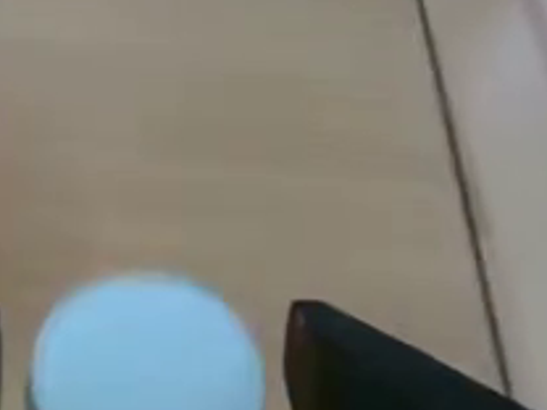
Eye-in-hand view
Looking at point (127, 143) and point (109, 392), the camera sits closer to point (109, 392).
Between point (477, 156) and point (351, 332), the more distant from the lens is point (477, 156).
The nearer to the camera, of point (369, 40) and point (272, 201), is point (272, 201).
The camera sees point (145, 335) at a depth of 4.0 inches.
